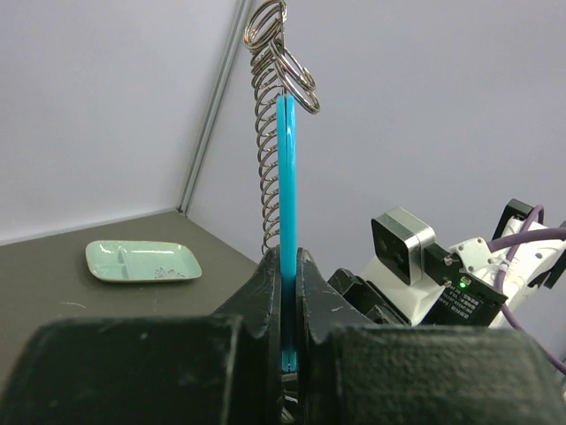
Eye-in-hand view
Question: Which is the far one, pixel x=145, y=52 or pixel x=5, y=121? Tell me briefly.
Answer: Looks like pixel x=145, y=52.

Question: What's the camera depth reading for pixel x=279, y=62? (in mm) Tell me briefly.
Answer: Looks like 123 millimeters.

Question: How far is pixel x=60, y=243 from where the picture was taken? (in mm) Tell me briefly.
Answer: Around 696 millimeters.

